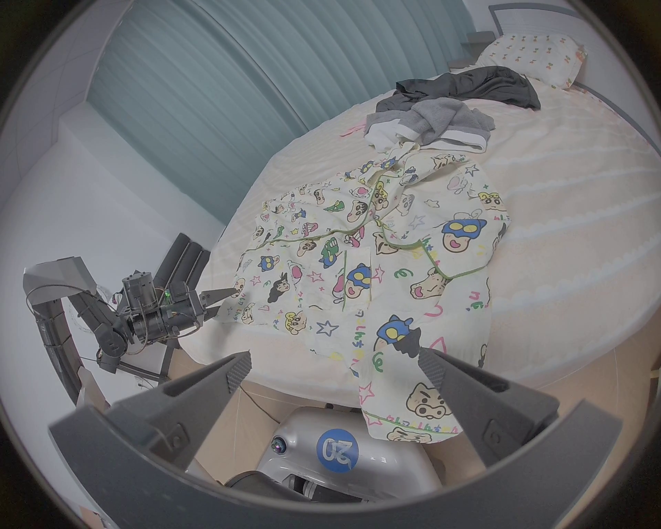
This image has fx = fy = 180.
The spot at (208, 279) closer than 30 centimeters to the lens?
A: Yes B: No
B: No

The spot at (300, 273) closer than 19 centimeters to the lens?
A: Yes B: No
B: No

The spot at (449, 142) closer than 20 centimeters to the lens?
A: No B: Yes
A: No

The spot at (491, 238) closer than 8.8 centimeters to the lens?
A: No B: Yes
A: No

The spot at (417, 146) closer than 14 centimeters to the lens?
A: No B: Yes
A: No

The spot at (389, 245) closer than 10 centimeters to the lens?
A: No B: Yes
A: No

